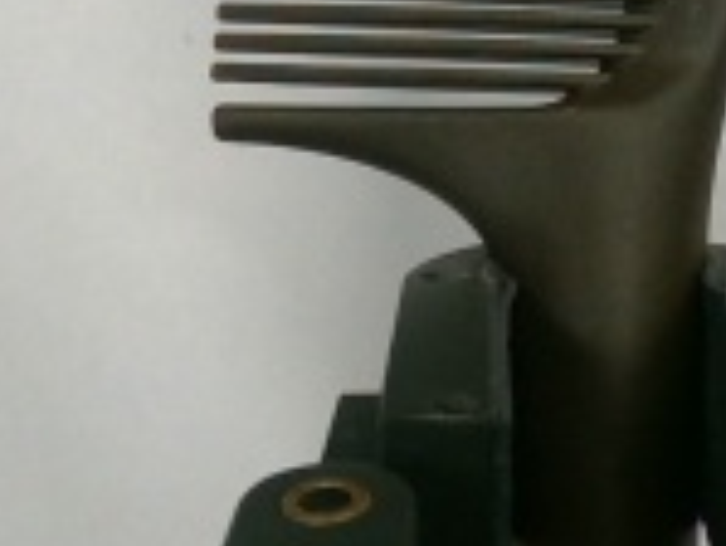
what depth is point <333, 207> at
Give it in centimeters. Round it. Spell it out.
Eighteen centimetres.
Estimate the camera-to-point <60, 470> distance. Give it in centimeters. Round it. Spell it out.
Seventeen centimetres.
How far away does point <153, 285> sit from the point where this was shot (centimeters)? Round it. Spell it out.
Eighteen centimetres.
